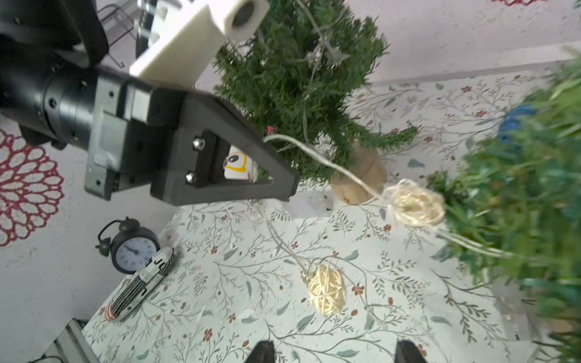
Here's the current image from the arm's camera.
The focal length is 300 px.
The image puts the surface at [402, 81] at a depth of 61.6 cm.
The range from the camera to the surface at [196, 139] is 19.4 cm.
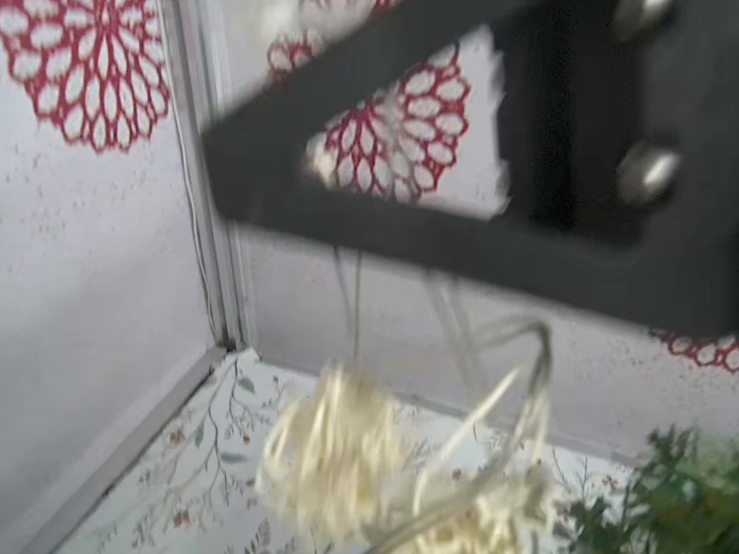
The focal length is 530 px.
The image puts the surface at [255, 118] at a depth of 8.1 cm.
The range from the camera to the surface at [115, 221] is 44.9 cm.
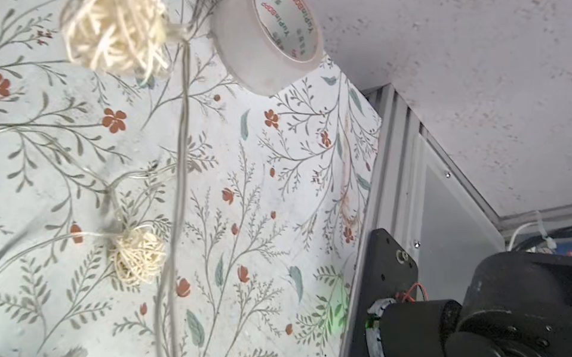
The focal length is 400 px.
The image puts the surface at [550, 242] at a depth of 67.5 cm.
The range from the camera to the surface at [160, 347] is 22.8 cm.
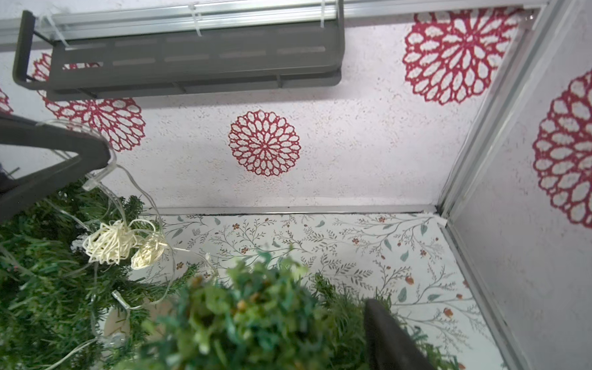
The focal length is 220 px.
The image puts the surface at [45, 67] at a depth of 43.9 cm.
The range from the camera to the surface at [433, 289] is 42.9 cm.
